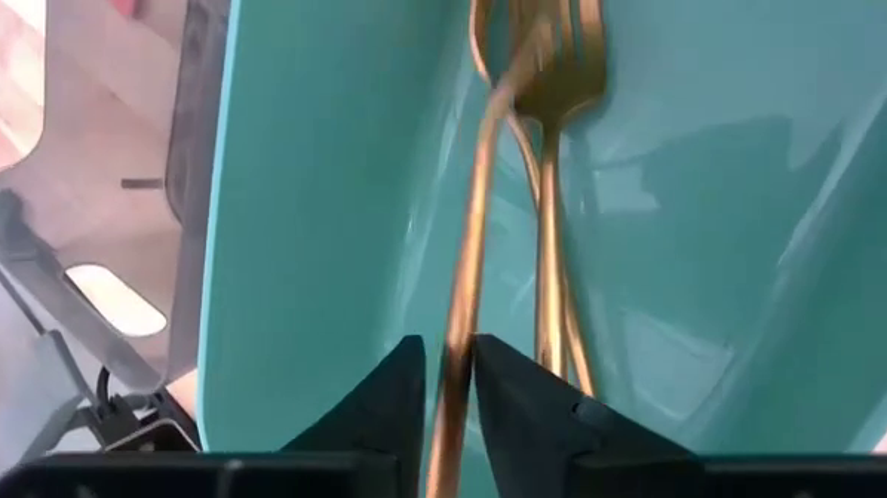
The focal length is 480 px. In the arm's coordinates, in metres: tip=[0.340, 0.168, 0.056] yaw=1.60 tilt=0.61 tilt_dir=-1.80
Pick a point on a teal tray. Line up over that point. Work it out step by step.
Teal tray: pixel (310, 223)
Going straight down, the gripper lands at: (537, 301)
Error right in the image ~ -0.060 m
Error up in the image ~ 0.024 m
Image right, in the arm's axes = (cos(yaw), sin(yaw)) = (cos(1.60), sin(1.60)) = (-0.029, 1.000)
Image up, in the arm's axes = (-sin(yaw), cos(yaw)) = (-1.000, -0.029)
Move = error right * image right + error up * image up = -0.060 * (-0.029, 1.000) + 0.024 * (-1.000, -0.029) = (-0.022, -0.061) m
New position = tip + move = (0.340, 0.168) + (-0.022, -0.061) = (0.318, 0.107) m
Distance to move = sqrt((-0.022)**2 + (-0.061)**2) = 0.065 m
Already lined up (within 0.02 m)? 0.065 >= 0.02, so no
